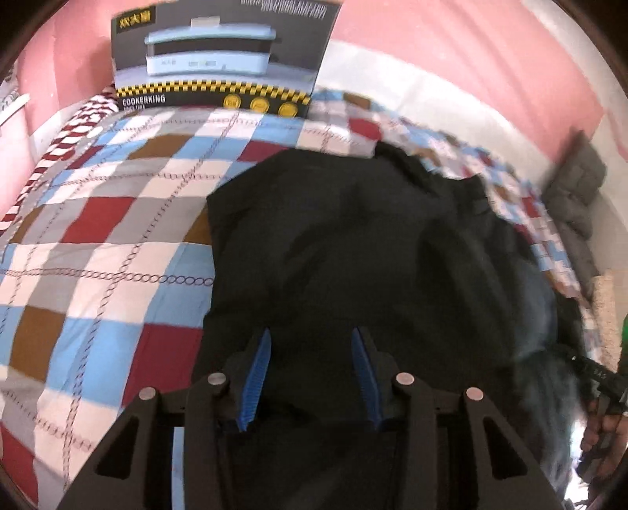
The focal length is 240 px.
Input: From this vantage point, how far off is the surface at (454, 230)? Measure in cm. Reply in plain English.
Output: Seen from the camera, the surface at (454, 230) lies at a depth of 23.4 cm.
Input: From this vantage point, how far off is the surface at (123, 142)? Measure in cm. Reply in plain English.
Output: Seen from the camera, the surface at (123, 142) lies at a depth of 24.7 cm.
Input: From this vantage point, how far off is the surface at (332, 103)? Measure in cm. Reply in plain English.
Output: Seen from the camera, the surface at (332, 103) lies at a depth of 43.5 cm.
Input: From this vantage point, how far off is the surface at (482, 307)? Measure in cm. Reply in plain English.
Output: Seen from the camera, the surface at (482, 307) lies at a depth of 18.6 cm.
